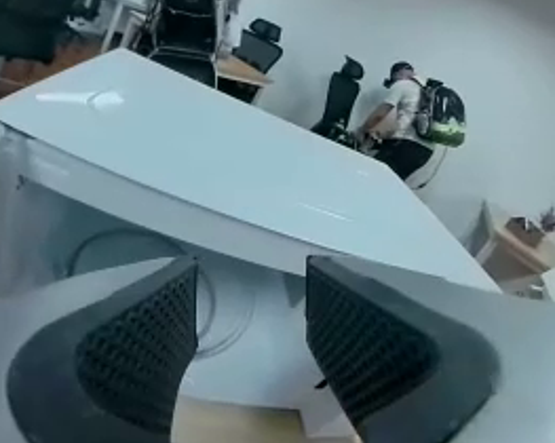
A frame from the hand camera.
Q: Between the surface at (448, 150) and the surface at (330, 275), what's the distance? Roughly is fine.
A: About 2.9 metres.
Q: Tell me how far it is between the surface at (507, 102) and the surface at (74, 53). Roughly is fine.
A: About 4.3 metres.
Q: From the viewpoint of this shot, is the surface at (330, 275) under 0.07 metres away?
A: No.
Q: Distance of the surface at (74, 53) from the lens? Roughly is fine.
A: About 2.7 metres.
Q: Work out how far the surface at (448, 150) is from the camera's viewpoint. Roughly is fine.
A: About 2.6 metres.
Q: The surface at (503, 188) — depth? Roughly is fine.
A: About 2.4 metres.
